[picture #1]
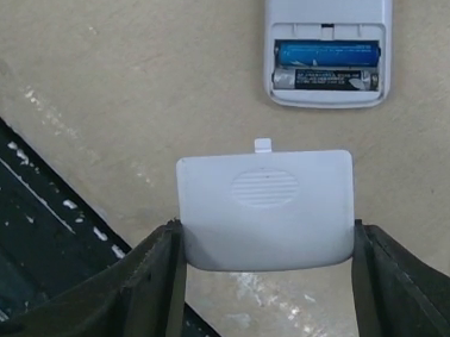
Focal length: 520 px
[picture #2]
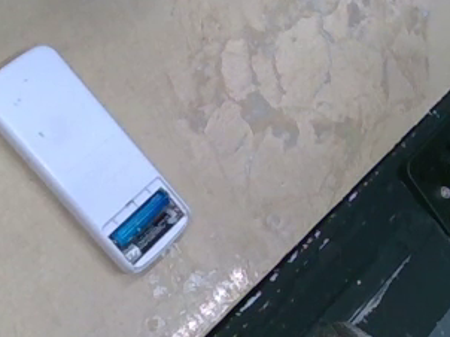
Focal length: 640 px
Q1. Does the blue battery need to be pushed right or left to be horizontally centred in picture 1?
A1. Left

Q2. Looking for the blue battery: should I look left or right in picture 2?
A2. Left

